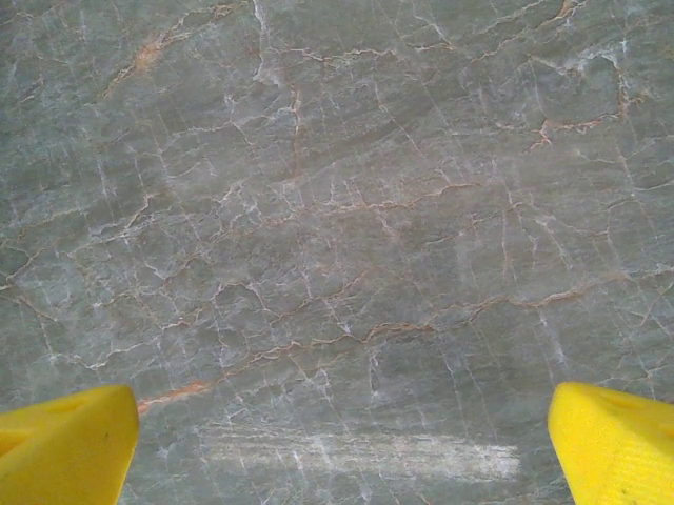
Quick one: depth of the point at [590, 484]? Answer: 8.0 cm
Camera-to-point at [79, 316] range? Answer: 21.2 cm
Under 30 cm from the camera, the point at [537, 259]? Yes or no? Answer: yes
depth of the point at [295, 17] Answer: 19.1 cm
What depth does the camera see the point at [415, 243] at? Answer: 18.0 cm
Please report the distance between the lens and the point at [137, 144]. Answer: 20.7 cm
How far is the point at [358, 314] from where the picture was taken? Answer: 18.4 cm
